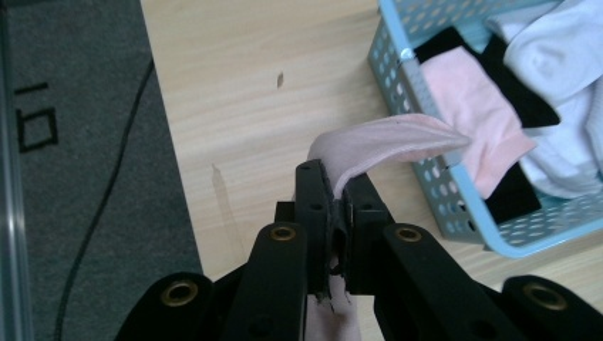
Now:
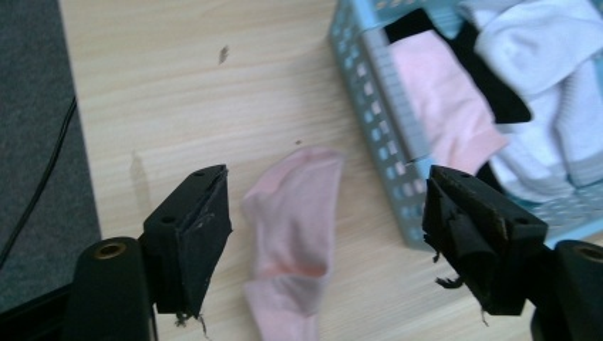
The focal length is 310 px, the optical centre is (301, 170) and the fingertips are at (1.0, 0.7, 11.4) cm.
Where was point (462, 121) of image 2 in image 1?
[491, 128]
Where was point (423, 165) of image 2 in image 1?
[455, 171]
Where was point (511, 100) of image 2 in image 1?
[538, 106]
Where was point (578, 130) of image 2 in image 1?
out of view
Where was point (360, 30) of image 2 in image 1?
[398, 58]
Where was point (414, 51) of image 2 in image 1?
[445, 68]
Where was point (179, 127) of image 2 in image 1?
[248, 142]
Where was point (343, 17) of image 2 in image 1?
[382, 44]
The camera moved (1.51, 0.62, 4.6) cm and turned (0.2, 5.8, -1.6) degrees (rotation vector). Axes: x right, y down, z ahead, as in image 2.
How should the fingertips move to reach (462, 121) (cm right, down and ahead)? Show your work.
Same point in image 1: (491, 128)
Lens distortion: small
Corrected for the turn = (491, 128) rotated by (-0.2, -5.8, 1.6) degrees = (451, 136)
Shift in y = 136 - 121 = 15 px
Pixels from centre = 136 - 170 = -34 px
Depth = (focal length × move down - pixels from centre × move ahead) / shift = (310 × 0.62 - (-34) × 4.6) / 15 = (192.2 - (-156.4)) / 15 = 348.6 / 15 = 23.2 cm
Right of the camera = (x - centre x) × depth / focal length = (462 - 301) × 23.2 / 310 = 12.0 cm
Down from the camera = (y - centre y) × depth / focal length = (121 - 170) × 23.2 / 310 = -3.7 cm
Offset = (right, down, depth) - fingertips = (12.0, -3.7, 23.2) - (1.0, 0.7, 11.4) = (11.0, -4.4, 11.8) cm
Is that point where the fingertips would close? no
